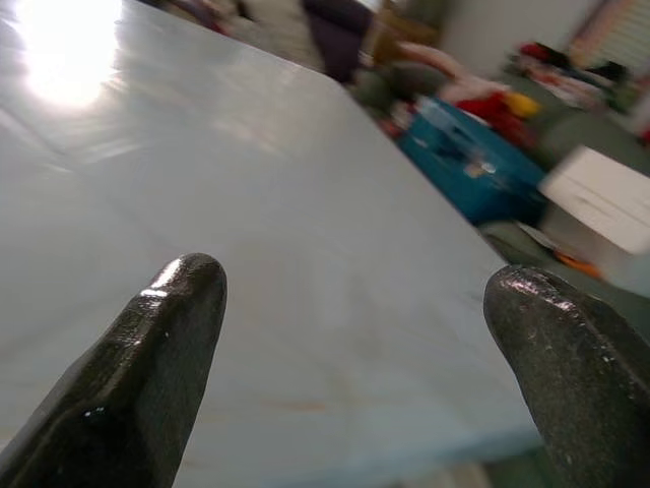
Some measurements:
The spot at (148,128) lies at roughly 373 millimetres from the camera.
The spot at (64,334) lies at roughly 184 millimetres from the camera.
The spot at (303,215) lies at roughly 364 millimetres from the camera.
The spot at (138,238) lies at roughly 253 millimetres from the camera.
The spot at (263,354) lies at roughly 222 millimetres from the camera.
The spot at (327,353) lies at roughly 242 millimetres from the camera.
